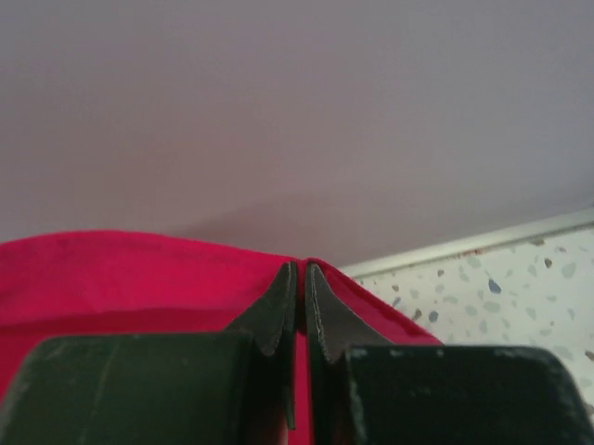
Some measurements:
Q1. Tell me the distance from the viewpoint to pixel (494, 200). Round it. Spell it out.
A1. forty-five centimetres

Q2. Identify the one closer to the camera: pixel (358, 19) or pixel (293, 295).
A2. pixel (293, 295)

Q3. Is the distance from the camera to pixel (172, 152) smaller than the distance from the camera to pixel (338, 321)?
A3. no

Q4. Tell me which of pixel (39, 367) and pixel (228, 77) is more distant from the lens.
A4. pixel (228, 77)

